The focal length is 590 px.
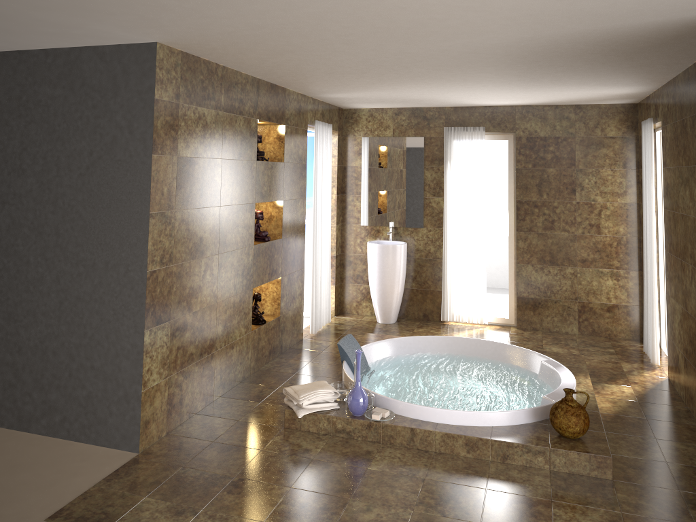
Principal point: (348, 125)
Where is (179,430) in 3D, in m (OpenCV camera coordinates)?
(-1.10, 1.99, 3.83)

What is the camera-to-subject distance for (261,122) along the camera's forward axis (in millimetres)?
5305

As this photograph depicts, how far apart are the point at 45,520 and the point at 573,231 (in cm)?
538

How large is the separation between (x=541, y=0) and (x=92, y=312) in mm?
3211

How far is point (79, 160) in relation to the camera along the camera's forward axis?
12.5ft

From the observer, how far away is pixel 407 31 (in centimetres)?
334

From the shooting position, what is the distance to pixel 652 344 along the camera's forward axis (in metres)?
5.34

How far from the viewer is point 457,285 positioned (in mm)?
6713

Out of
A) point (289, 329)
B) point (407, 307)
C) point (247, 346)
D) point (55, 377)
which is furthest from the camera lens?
point (407, 307)

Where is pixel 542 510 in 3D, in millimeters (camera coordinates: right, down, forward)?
(985, 1953, 2981)

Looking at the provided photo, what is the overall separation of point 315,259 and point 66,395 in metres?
2.90

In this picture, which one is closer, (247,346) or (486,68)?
(486,68)

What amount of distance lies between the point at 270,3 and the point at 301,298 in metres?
3.91

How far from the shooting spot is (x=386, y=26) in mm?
3224

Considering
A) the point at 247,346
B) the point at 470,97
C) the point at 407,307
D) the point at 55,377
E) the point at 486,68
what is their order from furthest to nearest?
the point at 407,307 → the point at 470,97 → the point at 247,346 → the point at 486,68 → the point at 55,377

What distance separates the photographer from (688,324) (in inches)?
171

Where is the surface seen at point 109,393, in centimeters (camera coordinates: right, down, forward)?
(-146, 164, 361)

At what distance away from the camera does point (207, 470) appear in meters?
3.33

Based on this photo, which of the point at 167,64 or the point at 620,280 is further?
the point at 620,280

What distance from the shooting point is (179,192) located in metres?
3.93

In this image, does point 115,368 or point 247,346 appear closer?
point 115,368

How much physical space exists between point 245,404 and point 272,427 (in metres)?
0.45

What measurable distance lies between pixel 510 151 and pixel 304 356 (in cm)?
323
